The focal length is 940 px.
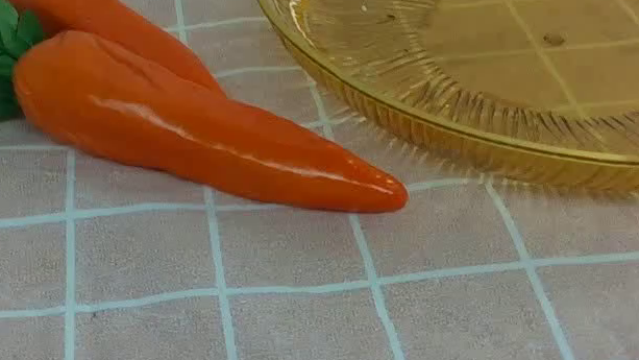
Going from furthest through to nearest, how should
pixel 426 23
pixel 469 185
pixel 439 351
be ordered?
pixel 426 23 > pixel 469 185 > pixel 439 351

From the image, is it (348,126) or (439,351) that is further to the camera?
(348,126)

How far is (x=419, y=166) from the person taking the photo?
340mm

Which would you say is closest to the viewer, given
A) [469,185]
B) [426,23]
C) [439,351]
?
[439,351]

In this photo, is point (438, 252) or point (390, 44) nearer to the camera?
point (438, 252)

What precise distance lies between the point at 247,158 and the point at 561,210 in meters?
0.106

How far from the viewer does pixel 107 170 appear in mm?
330

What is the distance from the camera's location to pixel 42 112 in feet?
1.053

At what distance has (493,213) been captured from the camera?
32.5 cm

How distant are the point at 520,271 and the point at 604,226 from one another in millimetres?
37

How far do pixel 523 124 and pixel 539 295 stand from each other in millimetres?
81

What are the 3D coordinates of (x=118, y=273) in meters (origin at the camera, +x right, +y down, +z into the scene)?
(-0.064, 0.030, 0.294)

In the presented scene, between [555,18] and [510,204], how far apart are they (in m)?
0.118

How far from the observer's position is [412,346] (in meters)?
0.280

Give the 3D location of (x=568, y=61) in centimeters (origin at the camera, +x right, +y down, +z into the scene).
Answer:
(9.7, -4.7, 39.2)

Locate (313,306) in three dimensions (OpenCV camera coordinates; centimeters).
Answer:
(-0.2, 3.9, 28.9)

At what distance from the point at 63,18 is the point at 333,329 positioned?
0.161 metres

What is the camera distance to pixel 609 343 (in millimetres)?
287

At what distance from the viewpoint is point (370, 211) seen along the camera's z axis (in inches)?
12.61

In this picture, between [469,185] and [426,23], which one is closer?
[469,185]

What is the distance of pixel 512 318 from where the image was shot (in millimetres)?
291

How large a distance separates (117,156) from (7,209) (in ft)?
0.138

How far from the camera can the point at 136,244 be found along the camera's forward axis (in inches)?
11.96
